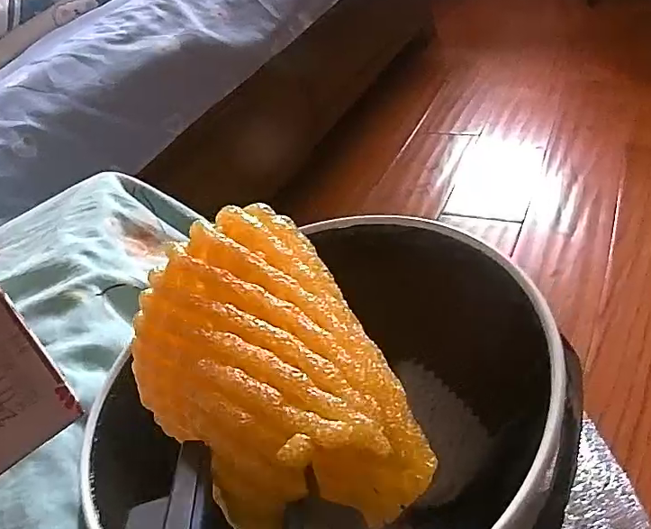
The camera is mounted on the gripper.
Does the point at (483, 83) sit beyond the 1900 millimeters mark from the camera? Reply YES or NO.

NO

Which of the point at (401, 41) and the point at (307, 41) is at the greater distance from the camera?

the point at (401, 41)

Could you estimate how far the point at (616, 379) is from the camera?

around 660 millimeters

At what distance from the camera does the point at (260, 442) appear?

around 96 millimeters

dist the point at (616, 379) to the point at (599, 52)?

around 1092 millimeters

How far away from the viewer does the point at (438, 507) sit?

around 270 millimeters

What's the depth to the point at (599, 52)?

around 1356 millimeters

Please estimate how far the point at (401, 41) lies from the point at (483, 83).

around 293 millimeters

